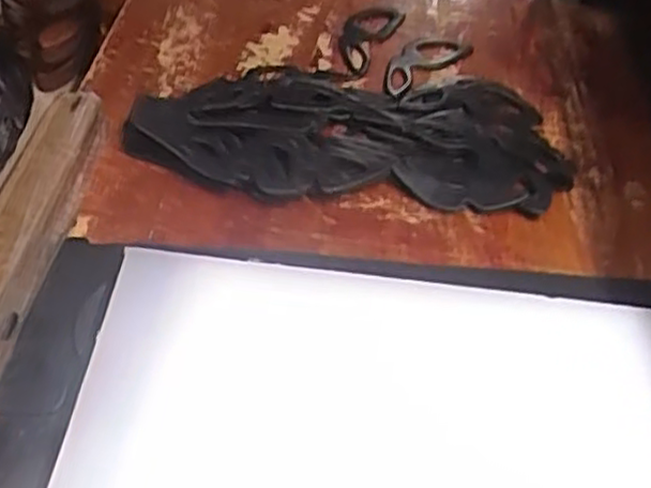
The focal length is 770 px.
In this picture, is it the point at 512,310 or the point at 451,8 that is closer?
the point at 512,310

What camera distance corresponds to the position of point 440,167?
1.750ft

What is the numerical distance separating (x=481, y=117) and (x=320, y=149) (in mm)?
141

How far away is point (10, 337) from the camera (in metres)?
0.408

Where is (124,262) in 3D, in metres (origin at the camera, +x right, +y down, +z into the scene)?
(-0.111, 0.010, 0.425)

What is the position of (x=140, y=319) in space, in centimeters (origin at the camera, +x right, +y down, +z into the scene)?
(-10.1, 4.1, 41.9)

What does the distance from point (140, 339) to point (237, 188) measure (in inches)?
5.03

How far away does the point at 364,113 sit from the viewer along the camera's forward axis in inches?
22.12

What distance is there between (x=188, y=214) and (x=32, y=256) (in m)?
0.099

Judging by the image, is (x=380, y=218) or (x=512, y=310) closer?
(x=512, y=310)

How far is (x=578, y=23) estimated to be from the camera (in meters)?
0.700

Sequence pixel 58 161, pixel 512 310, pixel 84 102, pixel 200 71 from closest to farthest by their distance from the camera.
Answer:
pixel 512 310 < pixel 58 161 < pixel 84 102 < pixel 200 71

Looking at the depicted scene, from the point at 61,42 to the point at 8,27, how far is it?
0.064 meters

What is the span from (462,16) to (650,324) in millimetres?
364

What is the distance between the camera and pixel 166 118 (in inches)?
19.98

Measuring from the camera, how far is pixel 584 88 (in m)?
0.637

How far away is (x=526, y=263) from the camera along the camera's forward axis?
490 millimetres

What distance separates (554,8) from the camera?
704 millimetres

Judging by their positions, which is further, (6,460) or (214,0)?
(214,0)

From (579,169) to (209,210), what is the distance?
26.9 centimetres

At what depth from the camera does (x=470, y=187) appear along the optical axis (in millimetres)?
521

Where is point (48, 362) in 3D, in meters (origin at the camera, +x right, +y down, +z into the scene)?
(-0.143, 0.061, 0.396)

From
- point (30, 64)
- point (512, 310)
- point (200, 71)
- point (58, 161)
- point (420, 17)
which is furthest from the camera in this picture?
point (30, 64)
